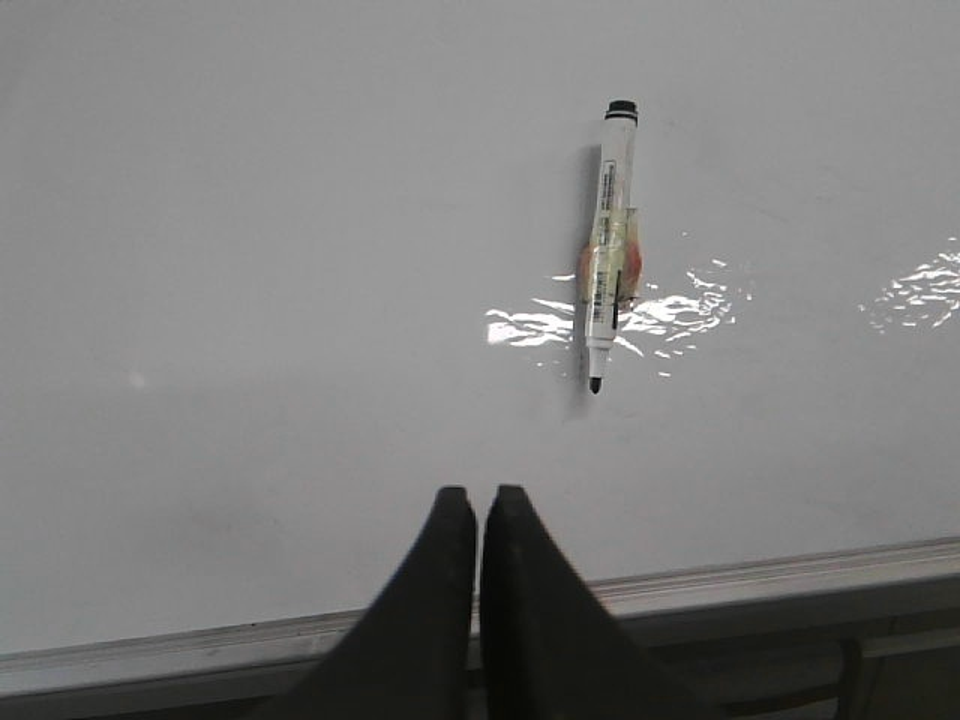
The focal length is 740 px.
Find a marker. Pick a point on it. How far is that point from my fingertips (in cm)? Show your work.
Where the fingertips would meet: at (478, 540), depth ~ 11.6 cm
Marker: at (611, 255), depth ~ 34.1 cm
Forward = object depth - fingertip depth = 34.1 - 11.6 = 22.5 cm
Right of the fingertips ~ 6.0 cm
Down from the fingertips ~ -6.7 cm
Distance = sqrt(forward**2 + right**2 + down**2) = sqrt(22.5**2 + 6.0**2 + (-6.7)**2) = 24.2 cm
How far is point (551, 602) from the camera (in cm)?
8.1
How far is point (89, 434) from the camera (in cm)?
34.9
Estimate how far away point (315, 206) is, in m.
0.359
